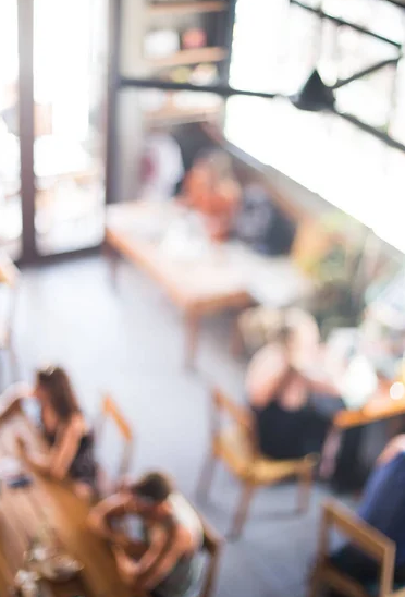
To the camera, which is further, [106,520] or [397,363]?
[397,363]

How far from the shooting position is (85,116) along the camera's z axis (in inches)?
282

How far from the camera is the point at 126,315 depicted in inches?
265

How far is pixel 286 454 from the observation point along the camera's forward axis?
4.94m

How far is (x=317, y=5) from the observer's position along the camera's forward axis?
20.7 feet

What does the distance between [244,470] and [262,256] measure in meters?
2.14

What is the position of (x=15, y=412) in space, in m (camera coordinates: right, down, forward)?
(-0.91, 0.56, 4.49)

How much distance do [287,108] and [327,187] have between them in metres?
0.73

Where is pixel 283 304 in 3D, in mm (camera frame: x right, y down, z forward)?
(549, 41, 6233)

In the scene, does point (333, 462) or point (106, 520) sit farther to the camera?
point (333, 462)

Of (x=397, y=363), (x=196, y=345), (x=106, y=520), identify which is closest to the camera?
(x=106, y=520)

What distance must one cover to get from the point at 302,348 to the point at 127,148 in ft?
9.41

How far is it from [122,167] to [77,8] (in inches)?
51.1

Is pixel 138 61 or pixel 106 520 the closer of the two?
pixel 106 520

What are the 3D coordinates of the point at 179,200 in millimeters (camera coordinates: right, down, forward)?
(-182, -756, 7142)

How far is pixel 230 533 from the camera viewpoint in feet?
16.4

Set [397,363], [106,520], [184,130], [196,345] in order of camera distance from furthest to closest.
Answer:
1. [184,130]
2. [196,345]
3. [397,363]
4. [106,520]

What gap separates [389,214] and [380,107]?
27.9 inches

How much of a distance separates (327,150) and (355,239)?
744mm

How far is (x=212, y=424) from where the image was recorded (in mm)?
5158

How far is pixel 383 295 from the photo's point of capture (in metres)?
5.87

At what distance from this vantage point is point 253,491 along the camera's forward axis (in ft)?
16.5

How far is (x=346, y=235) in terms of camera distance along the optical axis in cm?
638
